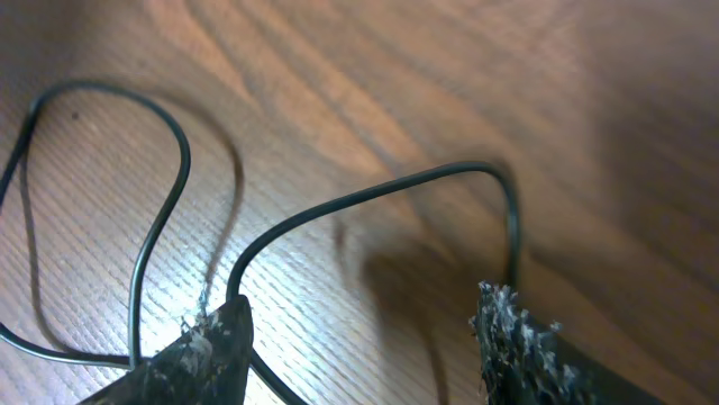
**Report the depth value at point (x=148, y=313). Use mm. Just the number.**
154

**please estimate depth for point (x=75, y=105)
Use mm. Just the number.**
172

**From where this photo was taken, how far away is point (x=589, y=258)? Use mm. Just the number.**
133

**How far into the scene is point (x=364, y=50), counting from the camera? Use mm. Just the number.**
155

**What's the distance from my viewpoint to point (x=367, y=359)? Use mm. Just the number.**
139

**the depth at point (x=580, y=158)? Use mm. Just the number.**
138

